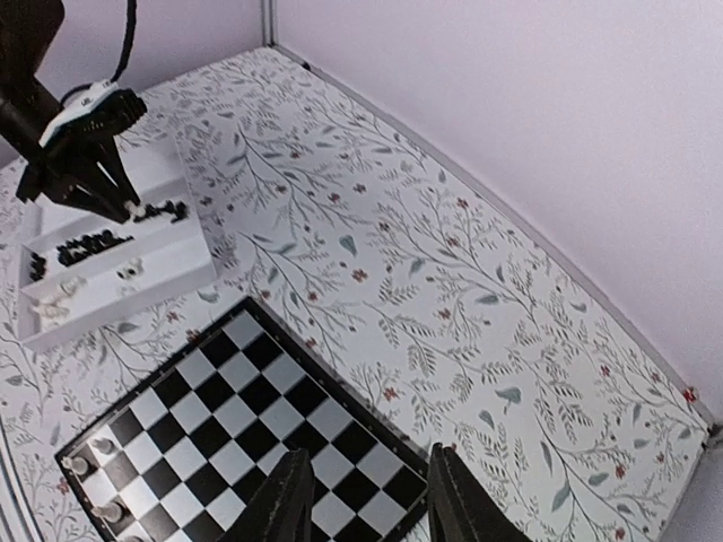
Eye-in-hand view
(1) Do you need to move left to be aligned with the white pawn near [79, 465]?
Solution: Yes.
(2) Moving forward 5 centimeters along where it's aimed, does the hand stay short of the white pawn near [79, 465]?
Solution: Yes.
